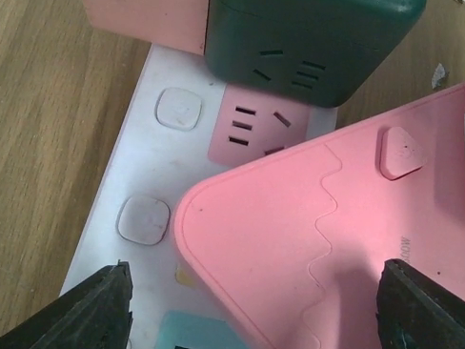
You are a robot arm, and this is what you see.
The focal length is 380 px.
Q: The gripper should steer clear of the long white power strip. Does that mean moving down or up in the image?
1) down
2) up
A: 1) down
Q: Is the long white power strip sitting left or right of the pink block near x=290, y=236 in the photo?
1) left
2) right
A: 1) left
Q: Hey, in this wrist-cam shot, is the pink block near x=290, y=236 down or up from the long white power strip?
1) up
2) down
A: 2) down
